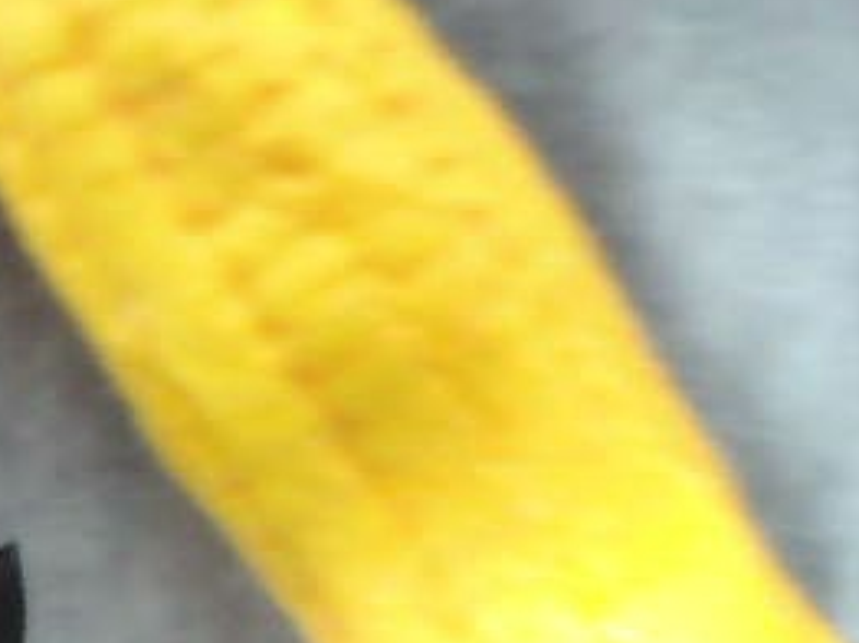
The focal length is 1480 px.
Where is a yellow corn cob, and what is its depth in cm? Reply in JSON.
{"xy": [345, 303], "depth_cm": 11.5}
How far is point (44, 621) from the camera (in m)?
0.148
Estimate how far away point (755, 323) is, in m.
0.163
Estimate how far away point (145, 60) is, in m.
0.110
